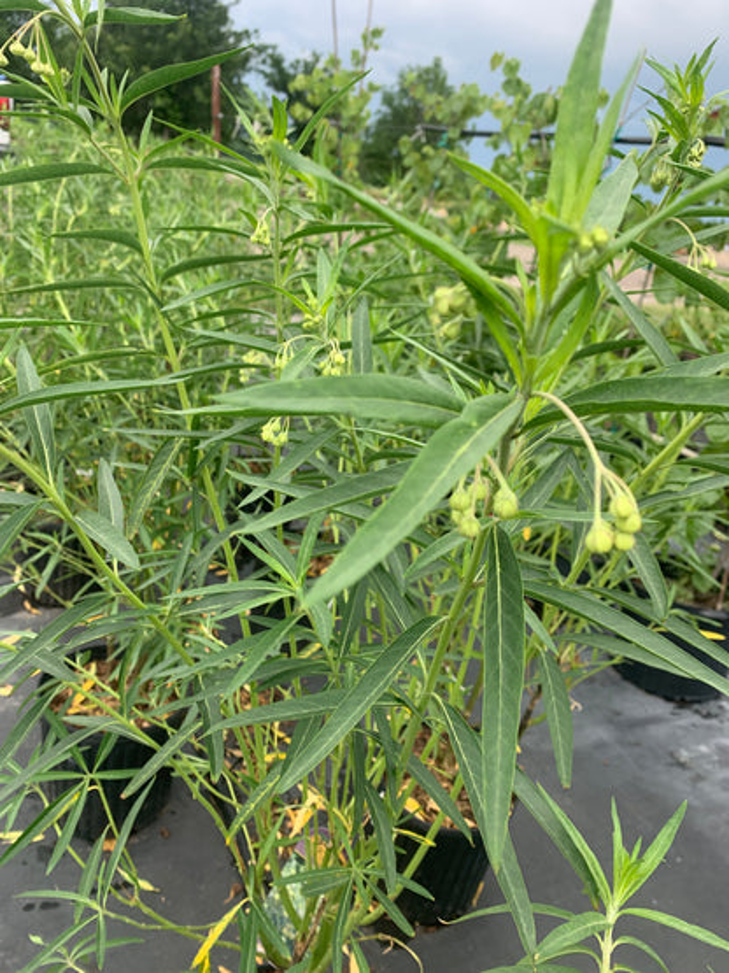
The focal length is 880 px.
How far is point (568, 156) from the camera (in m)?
0.332
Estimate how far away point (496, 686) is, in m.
0.361
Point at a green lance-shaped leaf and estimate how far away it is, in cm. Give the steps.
Position in the image: (500, 684)
Edges: (496, 866), (503, 533)
Size in pixels = sqrt((503 - 496)^2 + (866 - 533)^2) = 333 px
Real size ≈ 13.7 cm
Depth = focal length * real size / size in pixels = 880 * 13.7 / 333 = 36.2 cm
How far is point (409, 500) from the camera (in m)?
0.306
